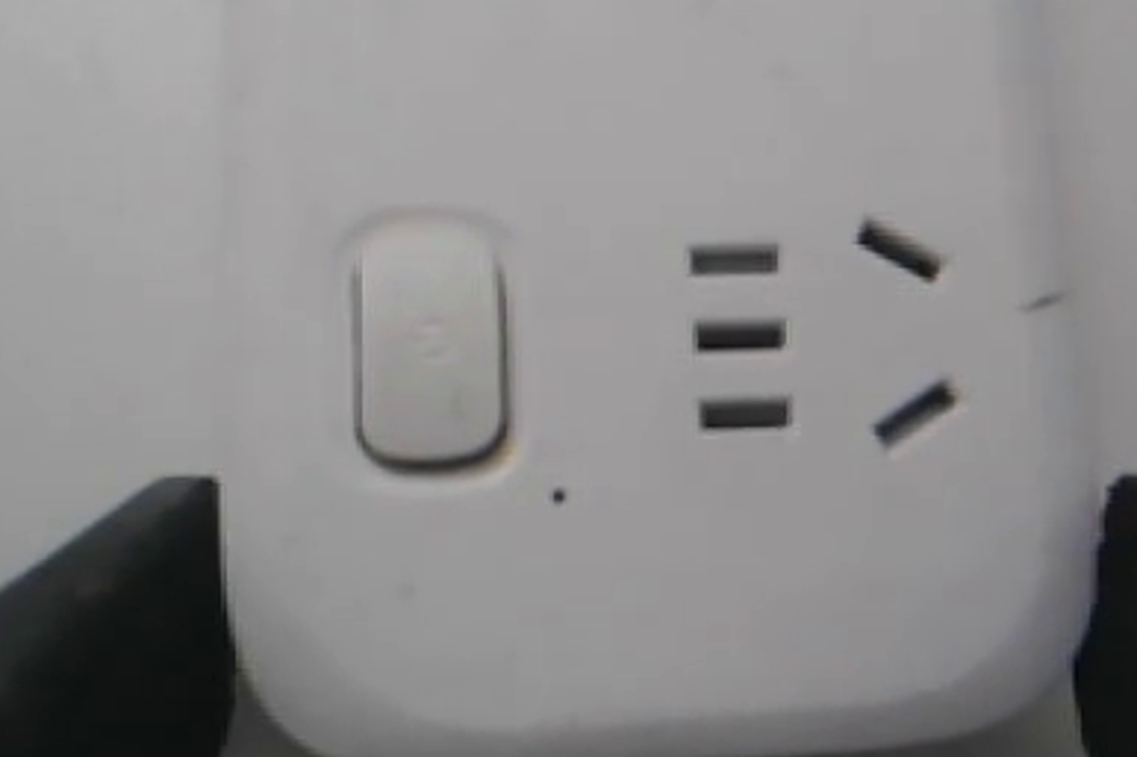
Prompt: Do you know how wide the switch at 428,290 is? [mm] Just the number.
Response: 11

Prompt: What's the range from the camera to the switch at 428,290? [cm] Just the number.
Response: 11.4

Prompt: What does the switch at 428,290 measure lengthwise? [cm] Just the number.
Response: 1.9

